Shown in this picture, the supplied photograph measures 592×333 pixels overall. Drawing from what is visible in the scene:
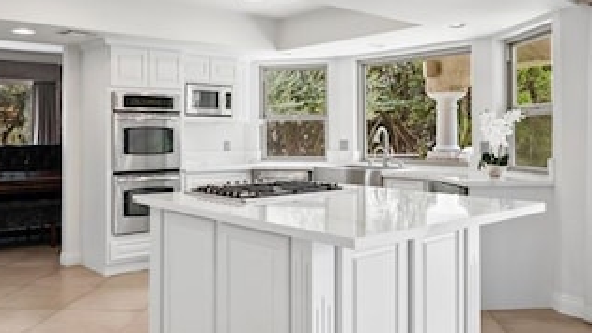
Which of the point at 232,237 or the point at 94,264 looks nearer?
the point at 232,237

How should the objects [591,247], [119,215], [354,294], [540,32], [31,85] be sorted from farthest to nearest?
1. [31,85]
2. [119,215]
3. [540,32]
4. [591,247]
5. [354,294]

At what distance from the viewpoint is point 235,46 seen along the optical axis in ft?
18.6

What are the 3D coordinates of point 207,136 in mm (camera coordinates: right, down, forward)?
(-939, -322, 6362)

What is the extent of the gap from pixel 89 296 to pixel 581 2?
4055 mm

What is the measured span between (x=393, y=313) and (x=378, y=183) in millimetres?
2939

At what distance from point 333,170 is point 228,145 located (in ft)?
4.18

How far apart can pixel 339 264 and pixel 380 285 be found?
0.27 meters

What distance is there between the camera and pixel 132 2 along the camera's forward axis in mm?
4980

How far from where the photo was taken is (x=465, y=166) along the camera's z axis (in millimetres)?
5317

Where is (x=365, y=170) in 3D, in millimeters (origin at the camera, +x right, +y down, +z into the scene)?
(653, 35, 5548)

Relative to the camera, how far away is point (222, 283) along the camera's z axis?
8.41 ft

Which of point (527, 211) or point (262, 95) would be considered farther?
point (262, 95)

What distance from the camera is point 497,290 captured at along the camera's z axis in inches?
165

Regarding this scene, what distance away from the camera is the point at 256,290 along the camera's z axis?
239 centimetres

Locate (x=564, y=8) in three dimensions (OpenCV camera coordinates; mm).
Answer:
(1790, -1051, 3923)

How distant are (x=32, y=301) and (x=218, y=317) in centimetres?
243

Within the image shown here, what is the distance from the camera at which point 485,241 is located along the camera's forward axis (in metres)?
4.20

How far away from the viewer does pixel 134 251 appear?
539 cm

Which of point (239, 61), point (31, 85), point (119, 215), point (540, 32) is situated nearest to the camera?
point (540, 32)

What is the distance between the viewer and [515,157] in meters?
4.79

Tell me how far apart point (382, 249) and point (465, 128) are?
3.26 m

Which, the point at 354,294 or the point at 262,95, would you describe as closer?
the point at 354,294
